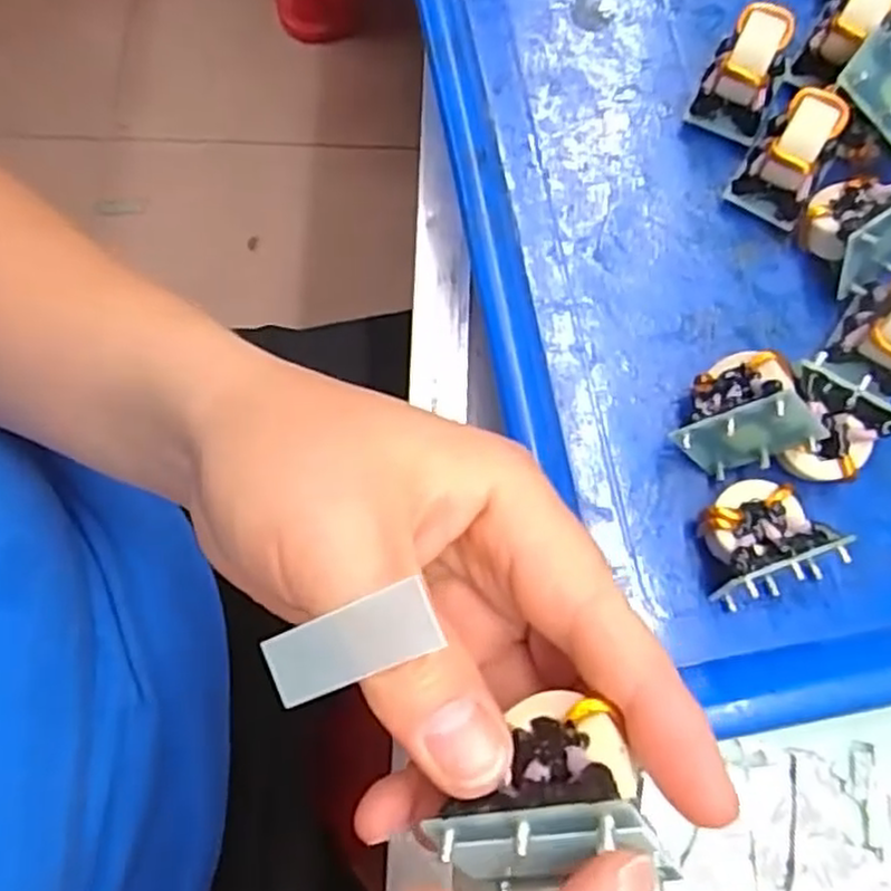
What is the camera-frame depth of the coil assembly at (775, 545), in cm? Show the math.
Edges: (697, 538), (855, 538)
True size across the line of sight ≈ 4.8 cm
Size in pixels = 855 - 697 = 158 px
Focal length ≈ 790 px
Distance = focal length · true size / size in pixels = 790 · 4.8 / 158 = 24.0 cm
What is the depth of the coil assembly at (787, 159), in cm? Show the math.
Edges: (827, 87), (756, 216)
True size across the line of sight ≈ 5.0 cm
Size in pixels = √((827 - 756)² + (216 - 87)²) = 147 px
Distance = focal length · true size / size in pixels = 790 · 5.0 / 147 = 26.9 cm
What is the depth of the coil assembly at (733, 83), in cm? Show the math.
Edges: (771, 2), (716, 135)
True size across the line of sight ≈ 5.0 cm
Size in pixels = √((771 - 716)² + (135 - 2)²) = 144 px
Distance = focal length · true size / size in pixels = 790 · 5.0 / 144 = 27.4 cm
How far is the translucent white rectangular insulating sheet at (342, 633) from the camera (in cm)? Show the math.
Edges: (271, 674), (433, 609)
True size across the line of sight ≈ 3.2 cm
Size in pixels = √((433 - 271)² + (674 - 609)²) = 175 px
Distance = focal length · true size / size in pixels = 790 · 3.2 / 175 = 14.4 cm
